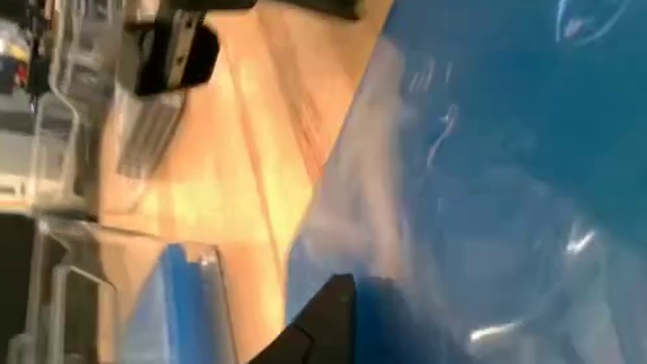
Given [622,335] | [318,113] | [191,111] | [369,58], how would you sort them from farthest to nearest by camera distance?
[191,111], [318,113], [369,58], [622,335]

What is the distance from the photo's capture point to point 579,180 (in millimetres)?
94

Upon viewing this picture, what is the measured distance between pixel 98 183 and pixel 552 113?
74.8 centimetres

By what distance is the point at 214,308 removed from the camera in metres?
0.27

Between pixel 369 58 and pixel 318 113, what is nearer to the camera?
pixel 369 58

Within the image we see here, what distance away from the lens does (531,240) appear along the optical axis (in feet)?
0.32

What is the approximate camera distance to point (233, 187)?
28.1 centimetres

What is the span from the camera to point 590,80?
9.6 centimetres

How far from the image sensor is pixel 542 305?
92 mm

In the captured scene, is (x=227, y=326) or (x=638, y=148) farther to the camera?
(x=227, y=326)

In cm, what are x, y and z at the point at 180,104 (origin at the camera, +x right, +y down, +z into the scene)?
(-13.2, -7.1, 39.6)

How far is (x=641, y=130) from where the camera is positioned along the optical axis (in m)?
0.09

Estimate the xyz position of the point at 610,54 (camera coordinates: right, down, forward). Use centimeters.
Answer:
(6.3, -2.8, 9.4)

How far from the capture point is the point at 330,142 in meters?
0.20

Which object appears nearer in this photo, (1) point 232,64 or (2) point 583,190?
(2) point 583,190

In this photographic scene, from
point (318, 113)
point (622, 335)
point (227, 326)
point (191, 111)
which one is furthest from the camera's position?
point (191, 111)

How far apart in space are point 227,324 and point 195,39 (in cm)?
16.6

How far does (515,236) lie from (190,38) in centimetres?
18.9

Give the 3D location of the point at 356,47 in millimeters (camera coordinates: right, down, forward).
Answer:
(15, -61, 198)

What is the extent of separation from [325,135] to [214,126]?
14.8 centimetres

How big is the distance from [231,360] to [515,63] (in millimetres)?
219

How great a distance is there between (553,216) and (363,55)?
0.402ft

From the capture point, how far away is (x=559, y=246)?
9.3 centimetres
